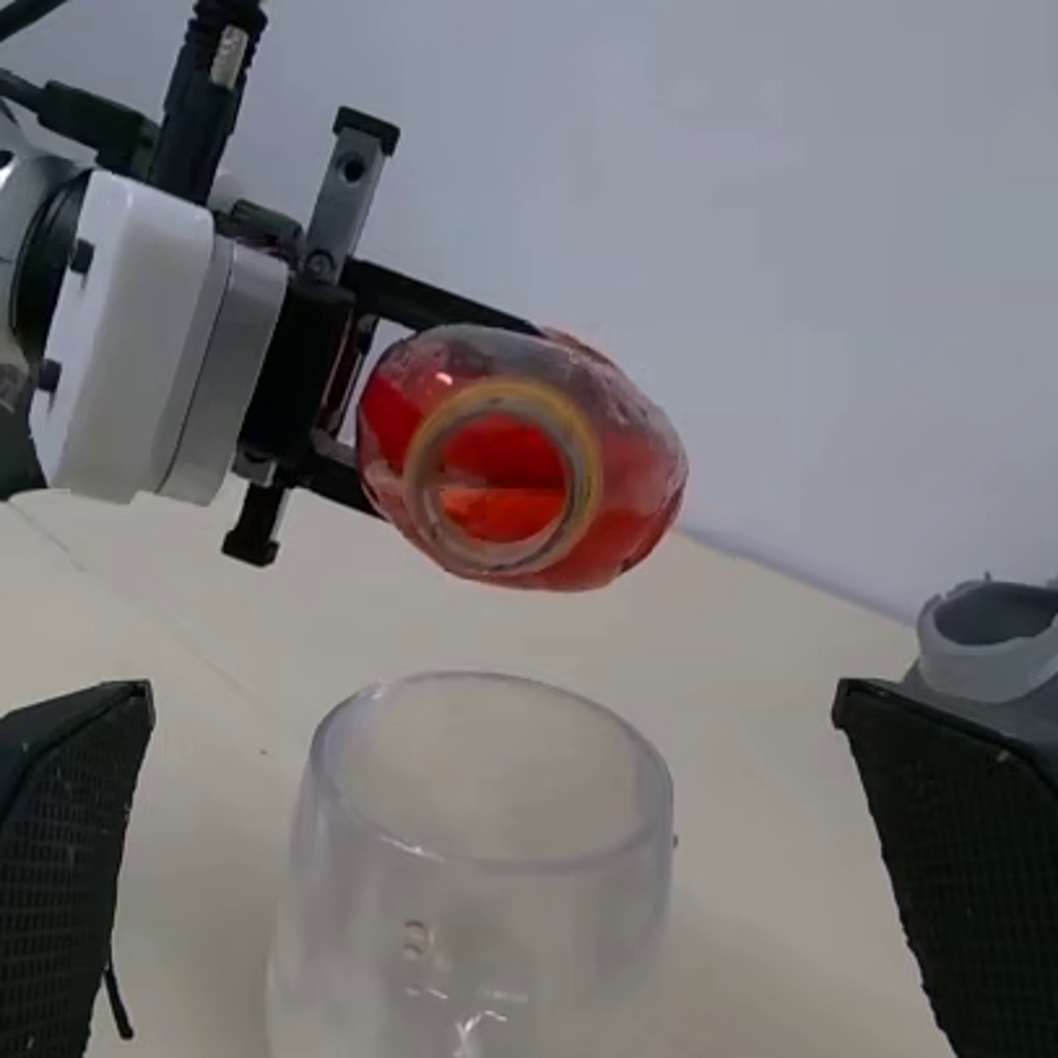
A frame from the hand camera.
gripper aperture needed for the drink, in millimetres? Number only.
63
